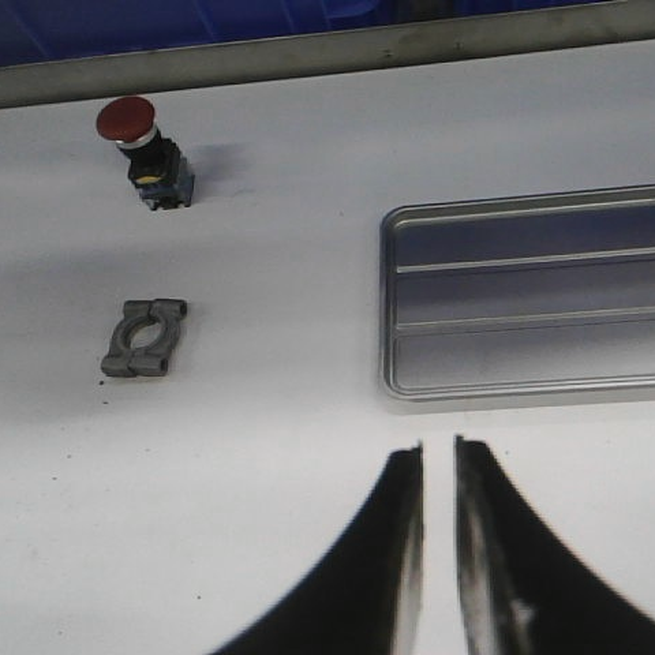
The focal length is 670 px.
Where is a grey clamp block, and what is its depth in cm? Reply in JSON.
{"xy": [148, 360], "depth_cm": 41.3}
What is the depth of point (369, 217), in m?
0.469
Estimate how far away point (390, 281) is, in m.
0.436
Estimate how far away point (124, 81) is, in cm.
56.0
